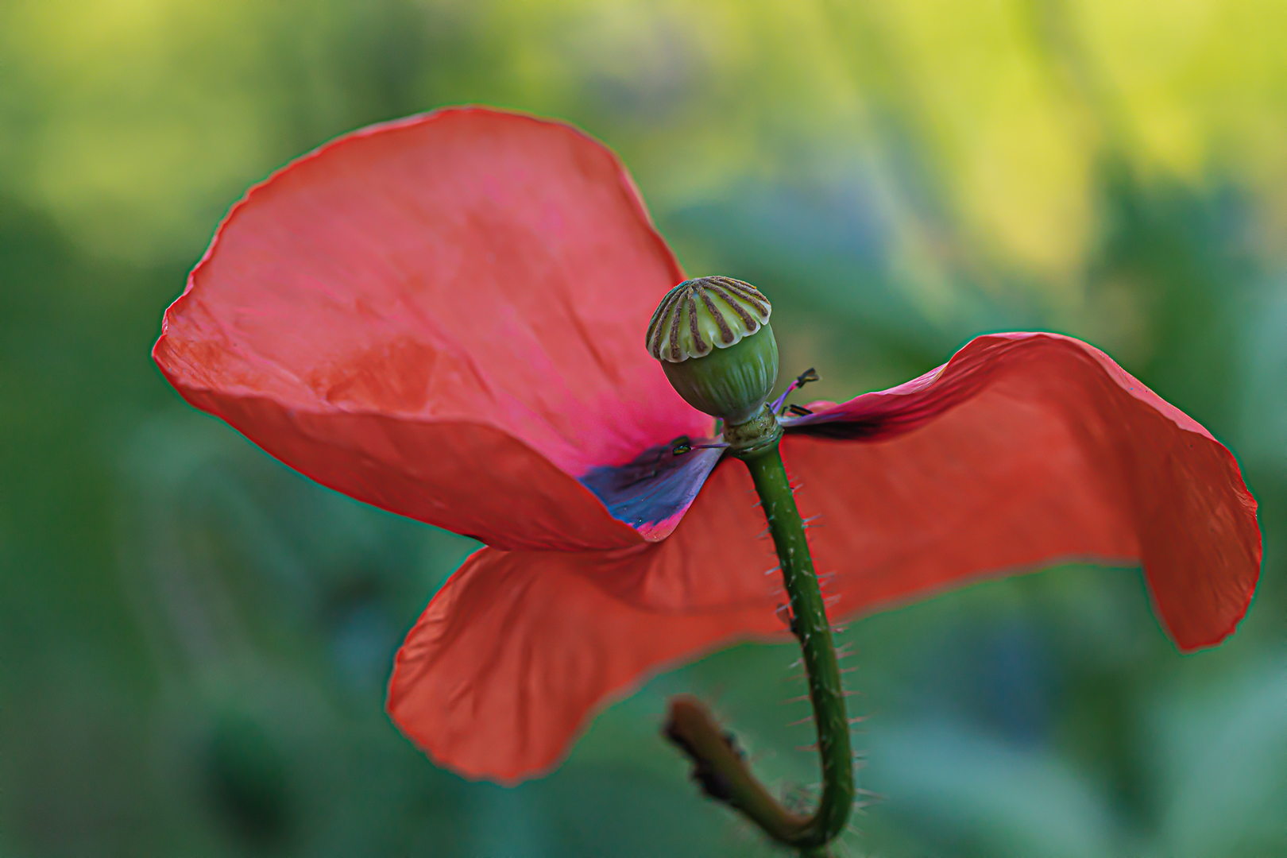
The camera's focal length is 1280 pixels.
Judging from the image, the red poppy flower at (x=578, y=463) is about 0.08 meters long.
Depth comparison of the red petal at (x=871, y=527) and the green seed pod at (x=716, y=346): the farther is the red petal.
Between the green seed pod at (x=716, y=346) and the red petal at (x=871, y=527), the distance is 0.03 meters.
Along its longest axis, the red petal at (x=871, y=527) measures 0.07 meters.
